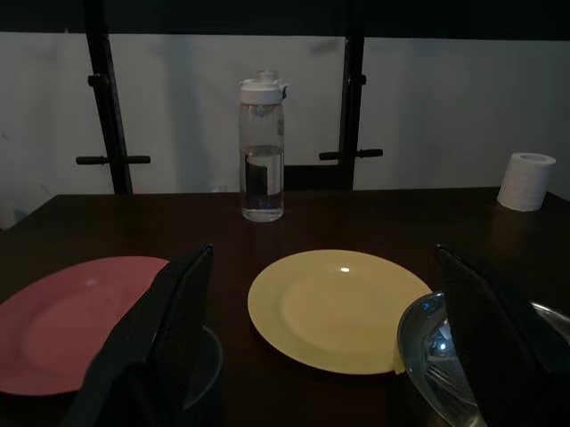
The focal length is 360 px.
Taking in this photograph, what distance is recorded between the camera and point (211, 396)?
23.5cm

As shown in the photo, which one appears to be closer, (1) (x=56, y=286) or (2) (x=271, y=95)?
(1) (x=56, y=286)

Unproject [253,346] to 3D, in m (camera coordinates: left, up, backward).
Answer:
(0.035, -0.137, -0.347)

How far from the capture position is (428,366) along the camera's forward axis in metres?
0.27

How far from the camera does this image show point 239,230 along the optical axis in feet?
1.88

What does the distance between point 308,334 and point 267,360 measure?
0.05 meters

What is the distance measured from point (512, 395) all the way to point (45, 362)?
378 mm

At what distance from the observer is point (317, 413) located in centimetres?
28.2

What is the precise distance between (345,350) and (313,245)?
20.8 cm

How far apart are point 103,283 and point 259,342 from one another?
213mm

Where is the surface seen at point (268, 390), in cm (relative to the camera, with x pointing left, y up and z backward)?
(1.7, -15.6, -30.1)

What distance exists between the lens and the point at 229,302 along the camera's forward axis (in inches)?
16.07

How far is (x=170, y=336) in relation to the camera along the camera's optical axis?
0.07m

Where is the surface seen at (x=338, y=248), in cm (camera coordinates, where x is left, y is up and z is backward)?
(-7.3, -6.4, -52.8)

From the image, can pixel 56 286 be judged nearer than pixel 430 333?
No

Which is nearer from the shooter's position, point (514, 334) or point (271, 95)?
point (514, 334)

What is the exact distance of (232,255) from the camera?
1.655ft

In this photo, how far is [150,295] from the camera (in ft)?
0.25

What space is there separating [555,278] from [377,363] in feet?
0.98

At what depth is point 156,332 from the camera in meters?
0.07

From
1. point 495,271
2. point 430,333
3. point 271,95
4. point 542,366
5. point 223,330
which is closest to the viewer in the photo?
point 542,366

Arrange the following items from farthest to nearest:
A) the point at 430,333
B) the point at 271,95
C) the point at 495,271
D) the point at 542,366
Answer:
1. the point at 271,95
2. the point at 430,333
3. the point at 495,271
4. the point at 542,366

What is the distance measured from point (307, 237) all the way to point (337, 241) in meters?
0.05
